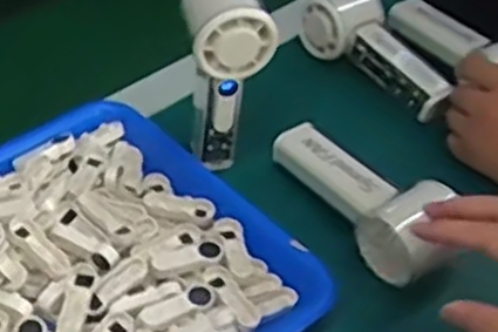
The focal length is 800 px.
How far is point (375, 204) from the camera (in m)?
0.544
